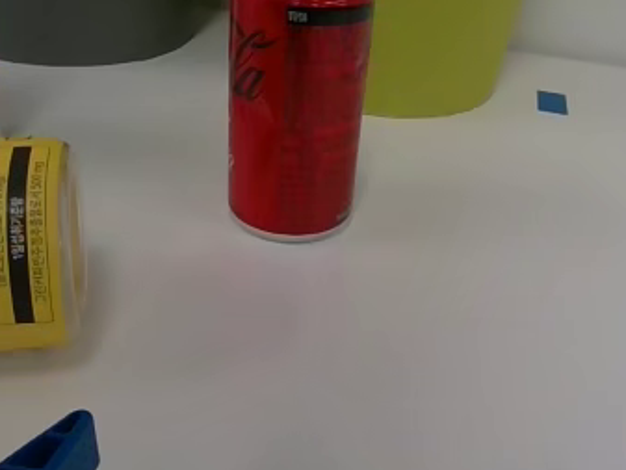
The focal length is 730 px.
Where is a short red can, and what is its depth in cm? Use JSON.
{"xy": [299, 45], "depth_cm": 25.0}
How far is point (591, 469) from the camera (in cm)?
21.0
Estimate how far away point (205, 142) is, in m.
0.37
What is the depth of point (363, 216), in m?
0.32
